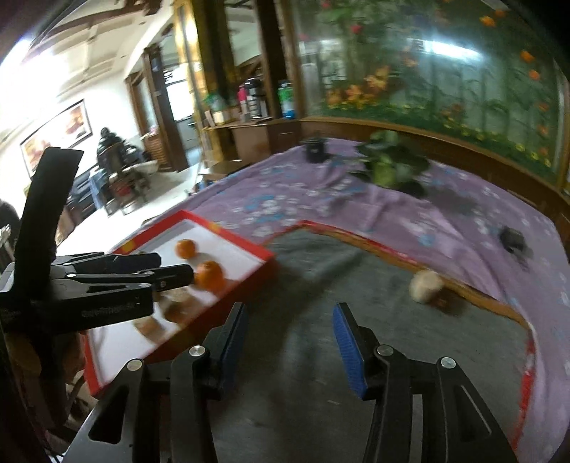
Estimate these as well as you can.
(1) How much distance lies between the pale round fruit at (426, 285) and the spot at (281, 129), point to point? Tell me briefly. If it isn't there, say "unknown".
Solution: Somewhere around 1.534 meters.
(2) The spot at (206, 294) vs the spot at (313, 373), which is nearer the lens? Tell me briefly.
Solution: Looks like the spot at (313, 373).
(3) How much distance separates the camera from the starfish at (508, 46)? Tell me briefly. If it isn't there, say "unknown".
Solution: unknown
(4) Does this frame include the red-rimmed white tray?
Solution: yes
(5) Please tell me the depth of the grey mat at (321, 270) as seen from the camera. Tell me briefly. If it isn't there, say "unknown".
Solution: I'd say 0.257 meters.
